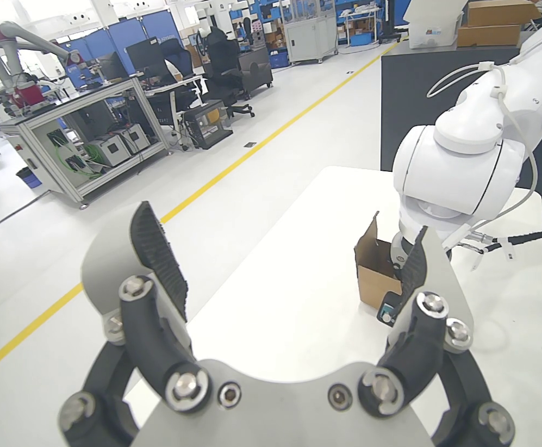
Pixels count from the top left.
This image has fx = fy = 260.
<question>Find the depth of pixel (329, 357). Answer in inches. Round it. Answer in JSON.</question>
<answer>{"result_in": 17}</answer>
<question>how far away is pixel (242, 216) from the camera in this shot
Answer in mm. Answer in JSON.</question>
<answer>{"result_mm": 1936}</answer>
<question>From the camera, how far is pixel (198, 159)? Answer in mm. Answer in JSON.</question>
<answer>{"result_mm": 2919}</answer>
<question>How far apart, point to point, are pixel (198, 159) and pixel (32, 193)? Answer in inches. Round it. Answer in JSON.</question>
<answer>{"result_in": 94}</answer>
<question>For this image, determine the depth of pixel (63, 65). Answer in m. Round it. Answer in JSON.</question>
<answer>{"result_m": 2.60}</answer>
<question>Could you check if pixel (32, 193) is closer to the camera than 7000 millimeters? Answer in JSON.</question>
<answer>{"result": true}</answer>
